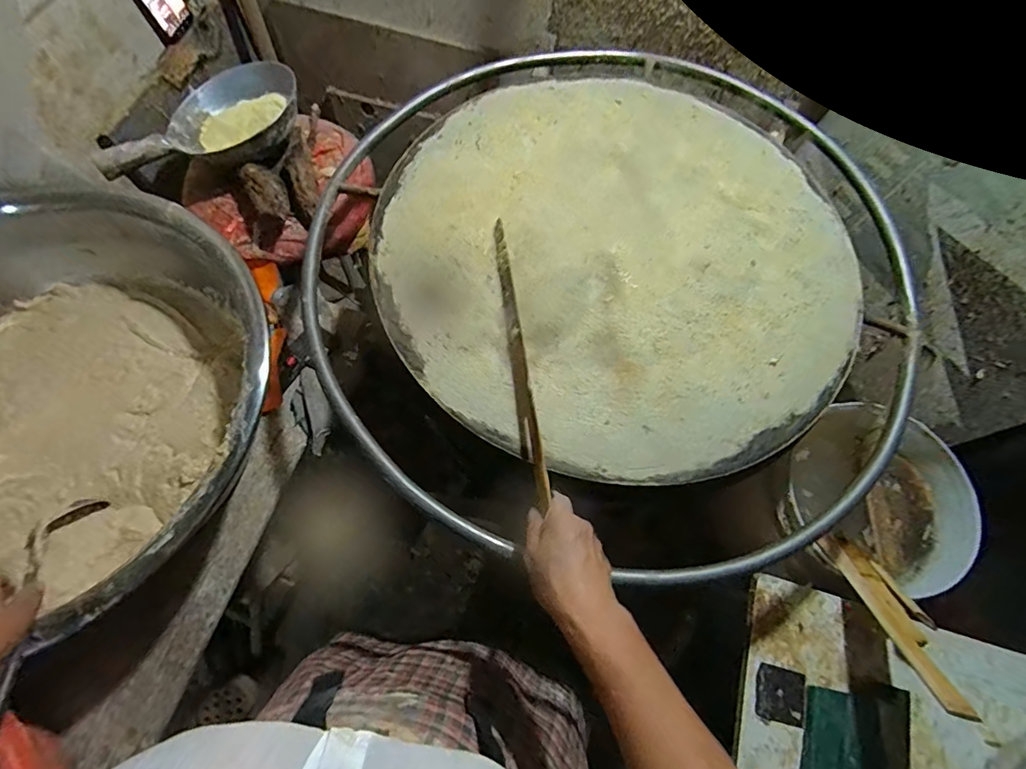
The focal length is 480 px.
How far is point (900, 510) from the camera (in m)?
0.705
